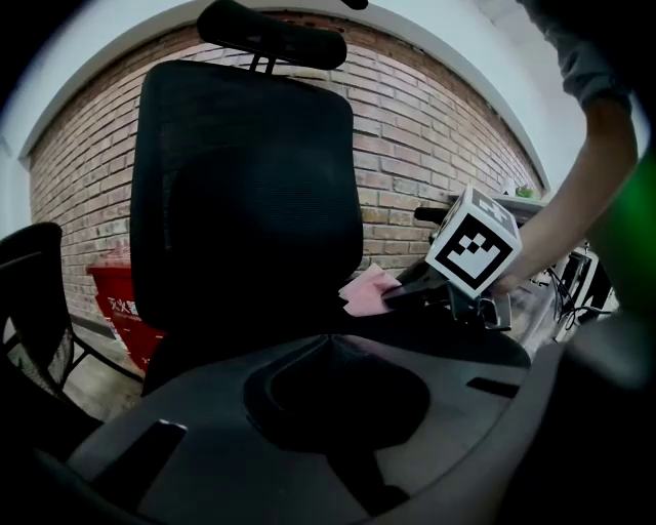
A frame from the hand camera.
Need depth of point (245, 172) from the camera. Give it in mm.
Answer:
234mm
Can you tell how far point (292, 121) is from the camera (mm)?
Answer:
279mm
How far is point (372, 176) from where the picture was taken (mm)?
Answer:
483mm
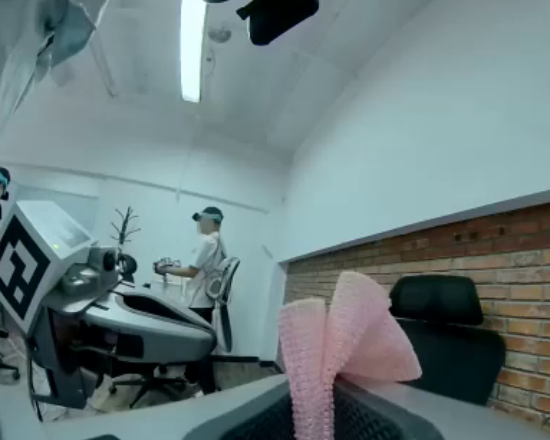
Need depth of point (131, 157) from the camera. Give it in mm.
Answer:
3072mm
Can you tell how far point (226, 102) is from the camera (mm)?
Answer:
2984mm
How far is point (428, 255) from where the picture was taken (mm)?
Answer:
923mm
